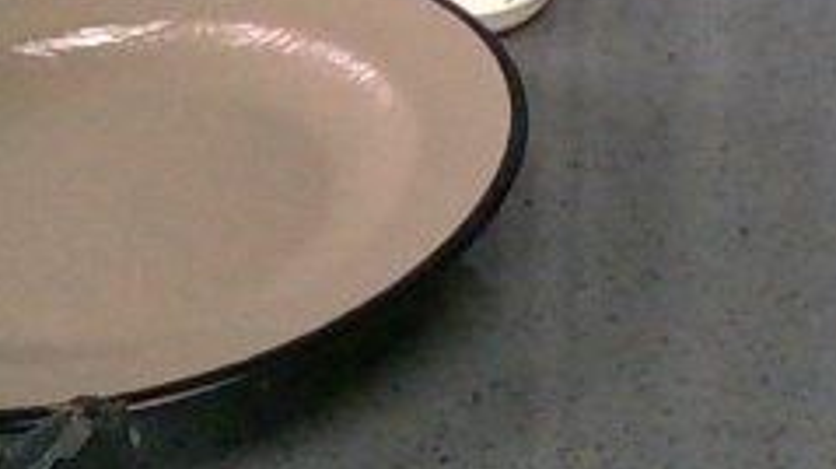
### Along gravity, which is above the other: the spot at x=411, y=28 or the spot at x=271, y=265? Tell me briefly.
The spot at x=411, y=28 is higher.

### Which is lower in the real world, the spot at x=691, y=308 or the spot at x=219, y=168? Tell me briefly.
The spot at x=691, y=308 is lower.

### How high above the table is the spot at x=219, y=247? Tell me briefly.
Its height is 20 mm.

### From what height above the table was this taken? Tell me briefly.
The camera is at 234 mm.

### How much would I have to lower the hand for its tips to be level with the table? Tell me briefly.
The drop is 164 mm.

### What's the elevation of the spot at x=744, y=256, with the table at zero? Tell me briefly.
Its height is 0 mm.

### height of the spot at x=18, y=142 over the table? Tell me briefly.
It's 22 mm up.

